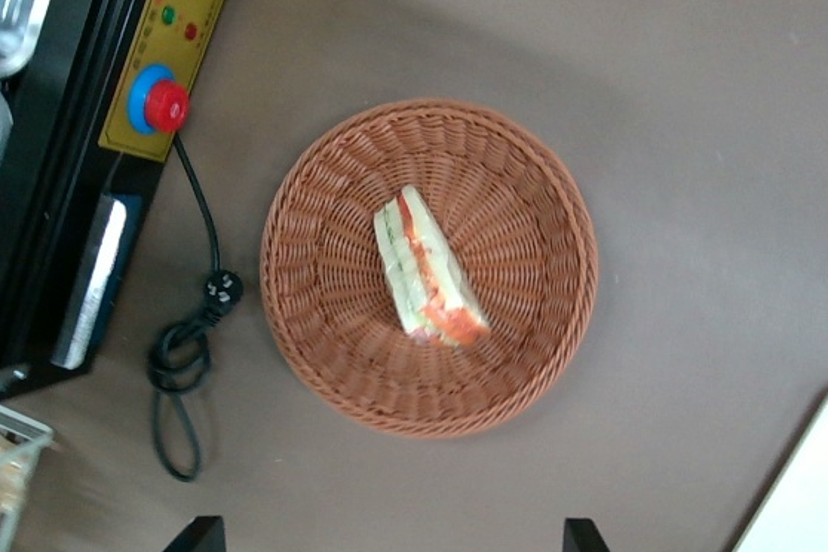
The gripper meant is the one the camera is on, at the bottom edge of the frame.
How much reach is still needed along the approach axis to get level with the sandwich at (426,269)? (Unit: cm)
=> 30 centimeters
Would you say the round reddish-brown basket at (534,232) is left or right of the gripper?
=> right
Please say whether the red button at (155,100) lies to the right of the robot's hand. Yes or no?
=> no
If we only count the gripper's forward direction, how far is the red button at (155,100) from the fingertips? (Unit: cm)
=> 34 centimeters
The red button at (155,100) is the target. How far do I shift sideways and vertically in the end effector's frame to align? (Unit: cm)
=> left: 22 centimeters; up: 19 centimeters
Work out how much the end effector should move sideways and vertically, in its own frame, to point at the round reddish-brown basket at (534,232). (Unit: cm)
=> right: 10 centimeters; up: 9 centimeters
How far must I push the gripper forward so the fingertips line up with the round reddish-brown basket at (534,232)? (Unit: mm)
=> 380 millimeters
